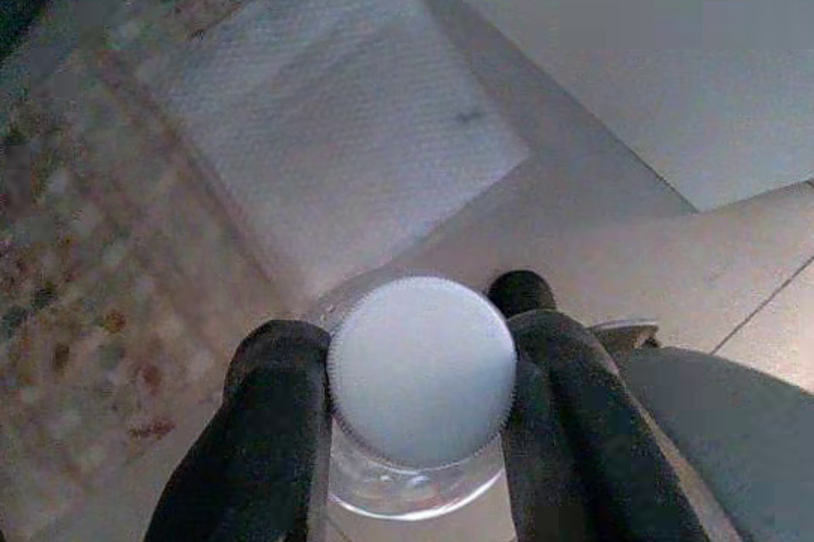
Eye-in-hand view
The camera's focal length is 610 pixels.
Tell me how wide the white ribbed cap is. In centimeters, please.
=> 2.6
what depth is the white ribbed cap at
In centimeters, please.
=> 8.7
